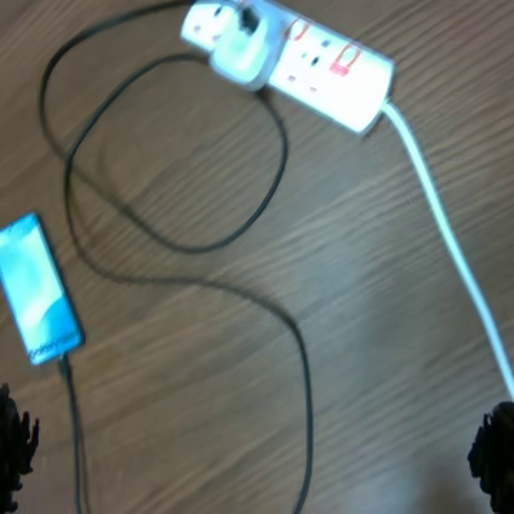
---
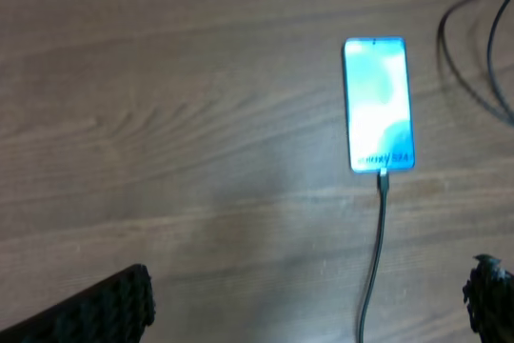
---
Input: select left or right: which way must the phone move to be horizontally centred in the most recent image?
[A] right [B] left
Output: B
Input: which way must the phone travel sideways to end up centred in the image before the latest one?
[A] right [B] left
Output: A
